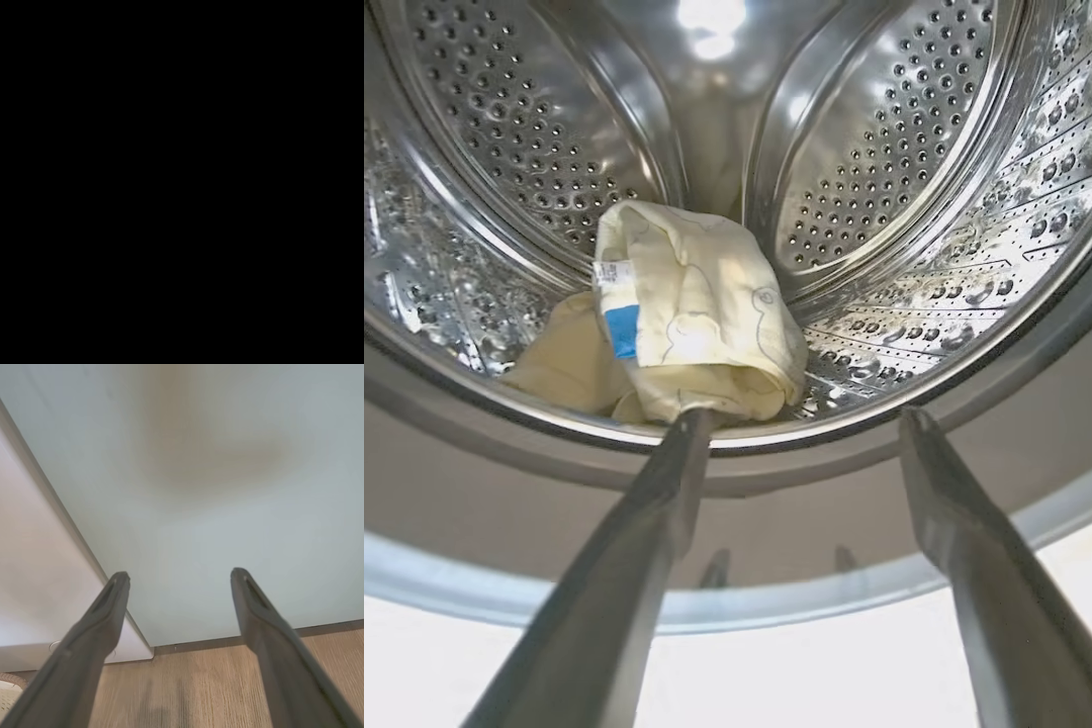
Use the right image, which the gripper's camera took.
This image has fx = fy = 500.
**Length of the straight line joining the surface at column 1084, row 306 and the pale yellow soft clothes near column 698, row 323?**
20.3 centimeters

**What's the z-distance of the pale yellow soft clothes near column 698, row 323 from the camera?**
30.1 centimeters

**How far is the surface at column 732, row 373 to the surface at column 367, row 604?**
18.7 centimeters

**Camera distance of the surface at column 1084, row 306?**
15.1 centimeters

